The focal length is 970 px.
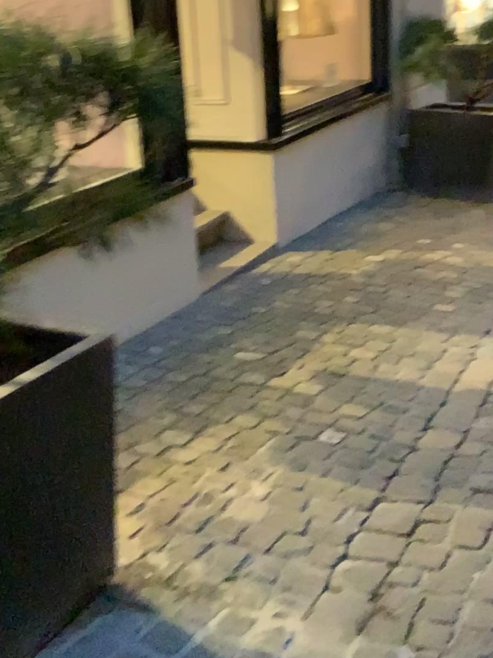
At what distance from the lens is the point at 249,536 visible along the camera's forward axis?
253cm

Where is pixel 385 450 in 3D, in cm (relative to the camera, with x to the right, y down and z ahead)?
(42, 37, 297)

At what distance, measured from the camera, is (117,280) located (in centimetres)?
376

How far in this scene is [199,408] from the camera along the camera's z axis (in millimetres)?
3253

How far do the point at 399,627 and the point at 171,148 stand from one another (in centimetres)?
114

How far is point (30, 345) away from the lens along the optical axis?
2016mm

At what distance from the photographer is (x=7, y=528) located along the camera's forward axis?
192 cm

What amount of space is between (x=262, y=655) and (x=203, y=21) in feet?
11.7

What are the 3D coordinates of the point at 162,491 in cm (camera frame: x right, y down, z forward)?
(-23, 44, 274)

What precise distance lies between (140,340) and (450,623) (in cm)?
195

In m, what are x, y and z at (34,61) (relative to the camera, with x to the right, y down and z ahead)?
(-0.44, -0.56, 2.03)

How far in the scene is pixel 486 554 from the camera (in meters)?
2.37

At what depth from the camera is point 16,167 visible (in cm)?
168

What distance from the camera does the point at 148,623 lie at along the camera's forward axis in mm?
2184

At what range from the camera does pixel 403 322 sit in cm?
405

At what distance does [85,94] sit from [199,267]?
2661 millimetres
